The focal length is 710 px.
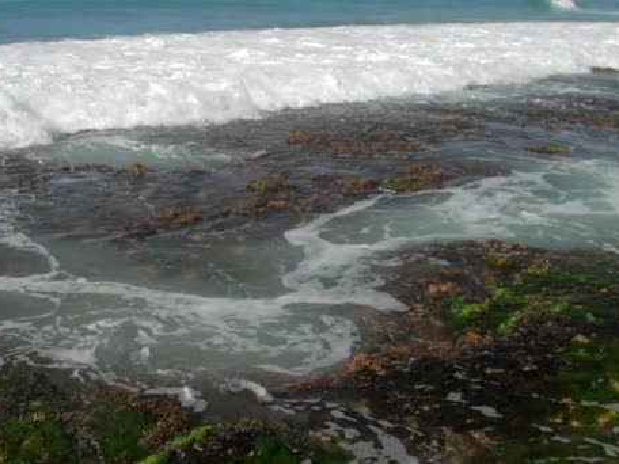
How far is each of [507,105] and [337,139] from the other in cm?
650

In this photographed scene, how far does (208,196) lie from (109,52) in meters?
13.6

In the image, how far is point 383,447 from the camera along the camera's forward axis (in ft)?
17.5

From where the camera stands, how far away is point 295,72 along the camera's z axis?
2063 centimetres

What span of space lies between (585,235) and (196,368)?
598cm

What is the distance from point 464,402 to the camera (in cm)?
585

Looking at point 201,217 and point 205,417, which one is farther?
point 201,217

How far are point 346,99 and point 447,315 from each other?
13.1m

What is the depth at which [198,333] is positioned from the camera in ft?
23.5

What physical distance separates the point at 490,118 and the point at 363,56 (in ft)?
26.0

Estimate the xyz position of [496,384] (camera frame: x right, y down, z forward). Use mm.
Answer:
(1598, 1308, 6095)

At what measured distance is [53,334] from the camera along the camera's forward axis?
7.06 metres

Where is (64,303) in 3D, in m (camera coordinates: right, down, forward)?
(-2.67, 0.78, 7.77)

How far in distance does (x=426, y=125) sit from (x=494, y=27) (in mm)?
22322

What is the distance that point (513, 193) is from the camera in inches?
463

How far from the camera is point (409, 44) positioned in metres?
27.8

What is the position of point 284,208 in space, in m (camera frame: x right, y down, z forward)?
(-0.38, -0.36, 10.83)

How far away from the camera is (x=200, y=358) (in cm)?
666

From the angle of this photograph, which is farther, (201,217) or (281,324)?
(201,217)

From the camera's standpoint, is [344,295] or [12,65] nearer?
[344,295]

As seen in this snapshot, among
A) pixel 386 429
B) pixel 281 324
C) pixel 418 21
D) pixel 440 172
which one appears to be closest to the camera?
pixel 386 429

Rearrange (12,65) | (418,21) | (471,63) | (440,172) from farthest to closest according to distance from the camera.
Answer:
(418,21)
(471,63)
(12,65)
(440,172)

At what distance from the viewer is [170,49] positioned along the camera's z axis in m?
24.2
